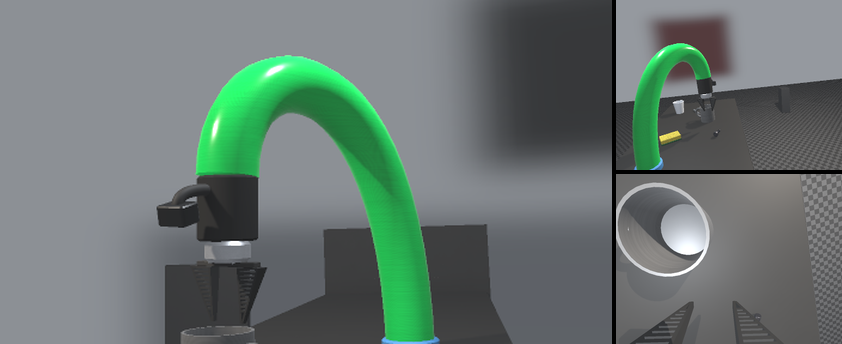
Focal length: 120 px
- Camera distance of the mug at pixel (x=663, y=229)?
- 180 millimetres
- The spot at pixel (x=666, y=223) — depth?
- 179 millimetres
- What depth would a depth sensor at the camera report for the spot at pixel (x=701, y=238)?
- 188 millimetres
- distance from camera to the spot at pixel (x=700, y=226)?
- 183 millimetres
